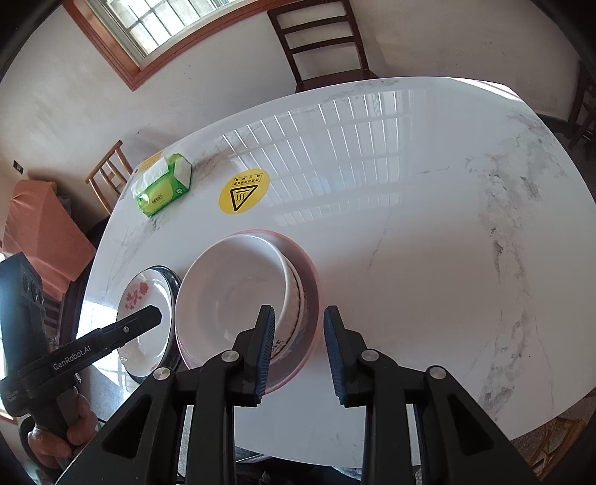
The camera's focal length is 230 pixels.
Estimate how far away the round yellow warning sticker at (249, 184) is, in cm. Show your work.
True span ≈ 9.9 cm
Edges: (223, 211), (264, 170)
Apparent span = √((264 - 223)² + (211 - 170)²) = 58 px
Depth = focal length × true span / apparent span = 230 × 9.9 / 58 = 39.3 cm
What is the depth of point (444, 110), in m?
0.312
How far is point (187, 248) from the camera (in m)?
0.363
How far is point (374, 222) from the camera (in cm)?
26.8
